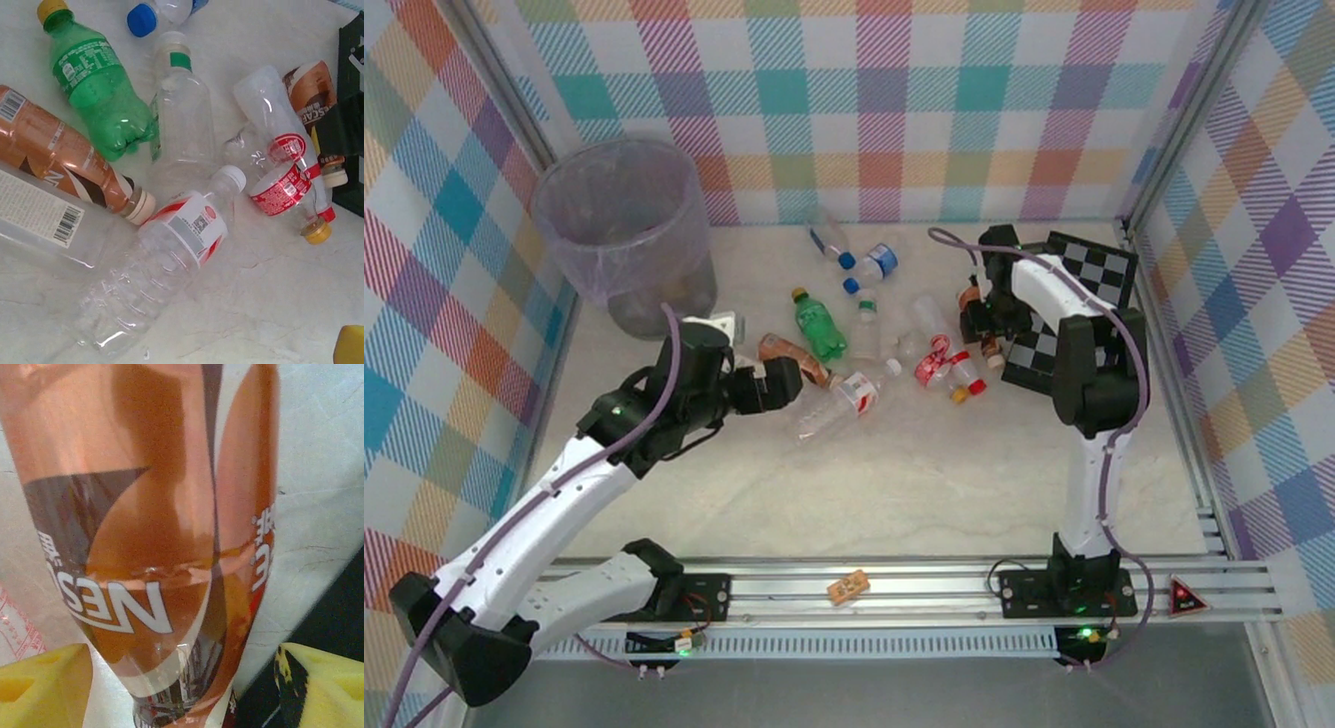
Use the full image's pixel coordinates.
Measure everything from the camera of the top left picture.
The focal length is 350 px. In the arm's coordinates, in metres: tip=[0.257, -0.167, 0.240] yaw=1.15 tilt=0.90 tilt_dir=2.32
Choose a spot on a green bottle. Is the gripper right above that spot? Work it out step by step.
Green bottle: pixel (95, 88)
Going straight down, the gripper lands at: (35, 344)
Gap right in the image ≈ 0.019 m
Gap up in the image ≈ 0.212 m
Image right, in the arm's axes = (cos(yaw), sin(yaw)) = (cos(1.15), sin(1.15)) = (0.408, 0.913)
Image up, in the arm's axes = (-sin(yaw), cos(yaw)) = (-0.913, 0.408)
Move = gap right * image right + gap up * image up = 0.019 * (0.408, 0.913) + 0.212 * (-0.913, 0.408) = (-0.186, 0.104) m
Goal = tip + move = (0.257, -0.167) + (-0.186, 0.104) = (0.071, -0.063) m
Length of the move = sqrt((-0.186)^2 + 0.104^2) = 0.213 m
Lined up (within 0.02 m)? 0.213 >= 0.02, so no
